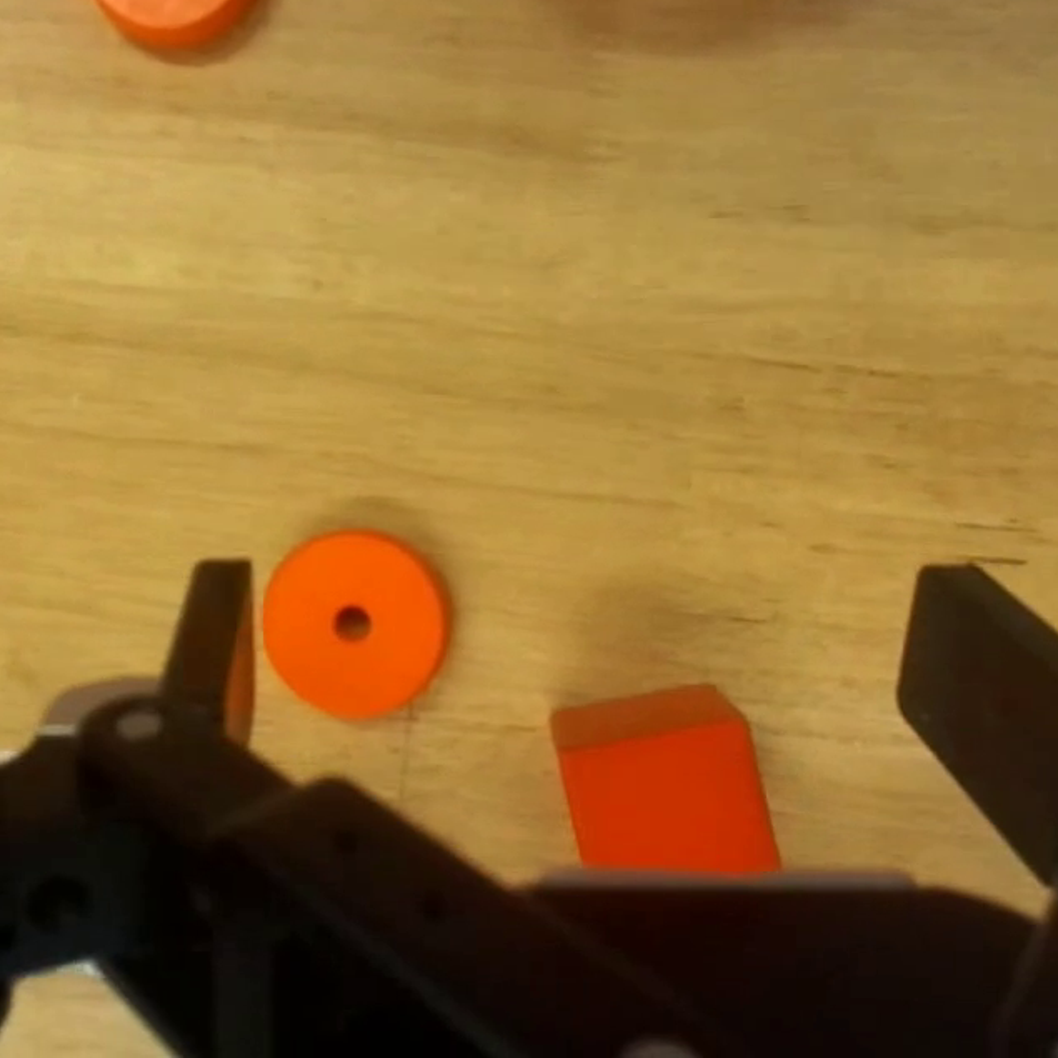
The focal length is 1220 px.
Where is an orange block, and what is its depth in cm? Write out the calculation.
Position in the image: (657, 755)
Edge pixels: (569, 808), (759, 773)
Span in the image = sqrt((759 - 569)^2 + (808 - 773)^2) = 193 px
Physical span ≈ 3.3 cm
Distance = focal length * physical span / span in the image = 1220 * 3.3 / 193 = 20.9 cm
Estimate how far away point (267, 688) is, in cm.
25.2
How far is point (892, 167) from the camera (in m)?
0.24
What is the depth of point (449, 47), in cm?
24.7
